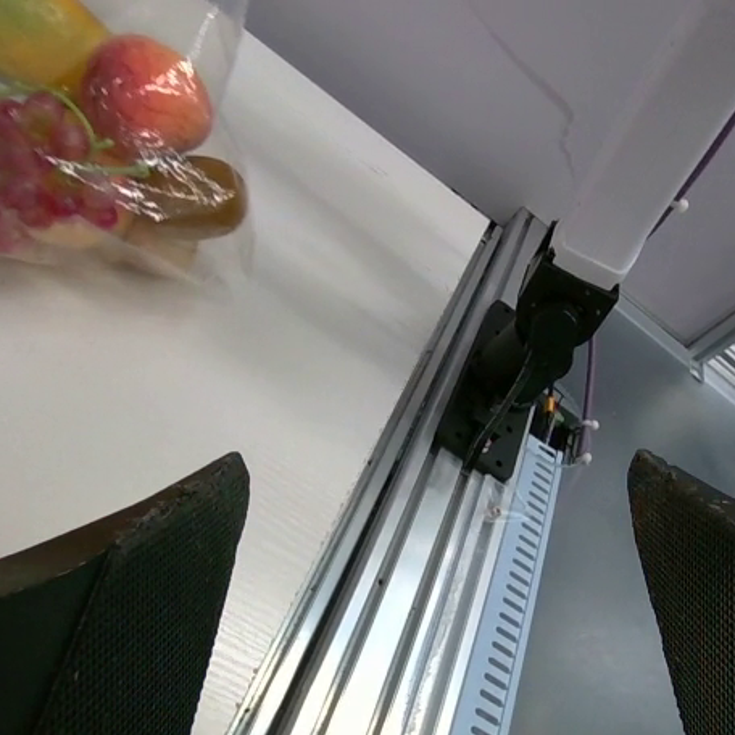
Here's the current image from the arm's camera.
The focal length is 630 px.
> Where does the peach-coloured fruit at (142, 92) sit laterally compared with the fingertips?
15.6 centimetres left.
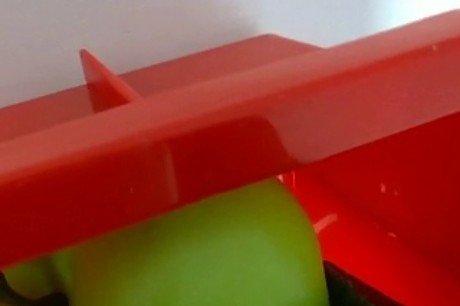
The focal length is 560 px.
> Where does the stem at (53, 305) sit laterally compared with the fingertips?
1.8 centimetres left.
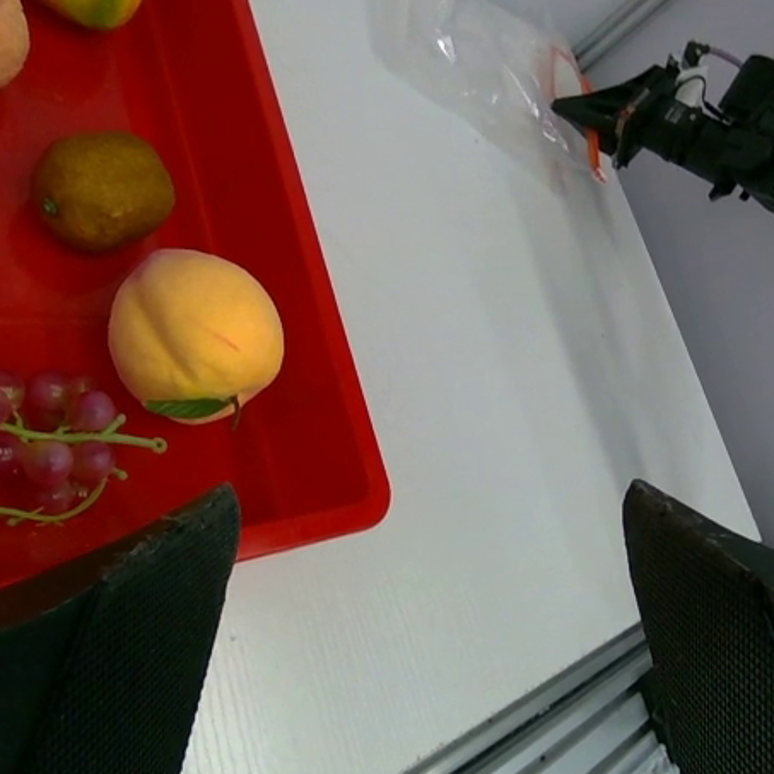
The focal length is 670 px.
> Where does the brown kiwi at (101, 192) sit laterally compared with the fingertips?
15.6 centimetres left.
